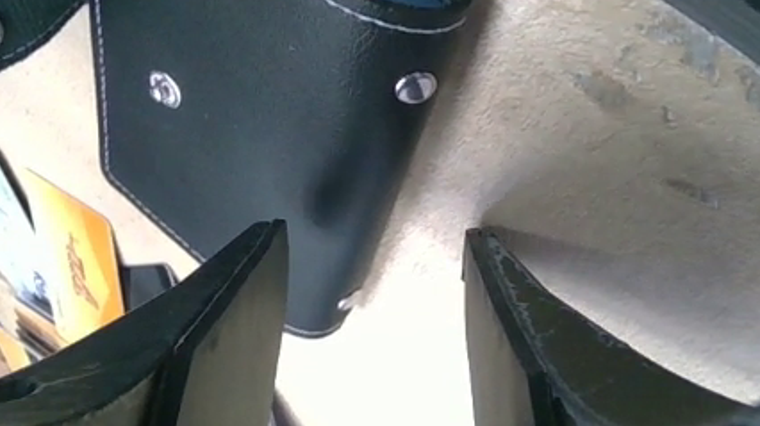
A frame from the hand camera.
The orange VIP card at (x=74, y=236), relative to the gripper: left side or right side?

left

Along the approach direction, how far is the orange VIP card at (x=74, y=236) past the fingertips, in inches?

approximately 3.2 in

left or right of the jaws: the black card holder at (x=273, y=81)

left

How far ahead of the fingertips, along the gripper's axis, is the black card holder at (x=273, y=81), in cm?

approximately 1.7 cm

